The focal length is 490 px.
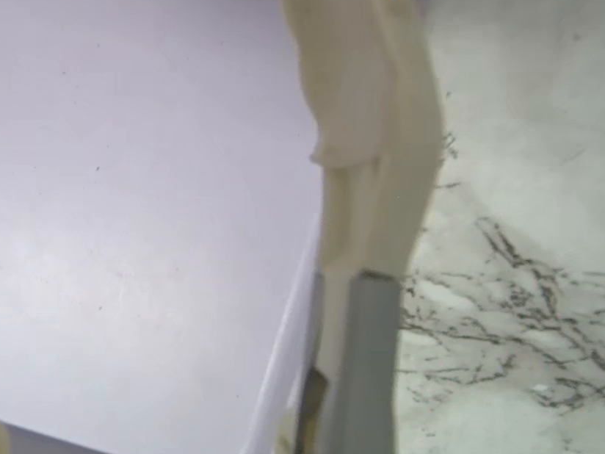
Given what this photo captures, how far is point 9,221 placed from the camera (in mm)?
160

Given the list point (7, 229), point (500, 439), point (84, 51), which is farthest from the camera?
point (500, 439)

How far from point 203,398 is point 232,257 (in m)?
0.060

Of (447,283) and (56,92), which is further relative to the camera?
(447,283)

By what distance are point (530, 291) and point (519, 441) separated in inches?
2.33

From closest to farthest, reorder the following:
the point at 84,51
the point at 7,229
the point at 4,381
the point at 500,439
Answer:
the point at 84,51, the point at 7,229, the point at 4,381, the point at 500,439

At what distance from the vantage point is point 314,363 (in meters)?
0.078

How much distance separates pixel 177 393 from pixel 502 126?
14.2 cm

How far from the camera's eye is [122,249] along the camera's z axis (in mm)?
170

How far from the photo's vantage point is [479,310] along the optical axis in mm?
201

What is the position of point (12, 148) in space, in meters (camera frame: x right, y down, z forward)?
(-0.098, -0.025, 0.149)

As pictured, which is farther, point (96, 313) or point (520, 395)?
point (520, 395)

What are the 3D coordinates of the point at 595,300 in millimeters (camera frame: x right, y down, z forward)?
(88, 20, 204)

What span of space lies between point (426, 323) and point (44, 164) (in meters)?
0.144

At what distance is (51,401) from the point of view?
195mm

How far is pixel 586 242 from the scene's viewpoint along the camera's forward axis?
0.639 feet

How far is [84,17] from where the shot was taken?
13.6 cm

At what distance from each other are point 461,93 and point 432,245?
4.8 centimetres

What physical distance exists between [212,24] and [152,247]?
7.5cm

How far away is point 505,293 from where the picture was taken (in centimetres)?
19.9

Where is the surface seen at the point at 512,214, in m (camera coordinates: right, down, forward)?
(0.061, -0.005, 0.188)

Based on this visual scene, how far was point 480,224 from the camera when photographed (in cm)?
18.8

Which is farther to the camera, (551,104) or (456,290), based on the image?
(456,290)
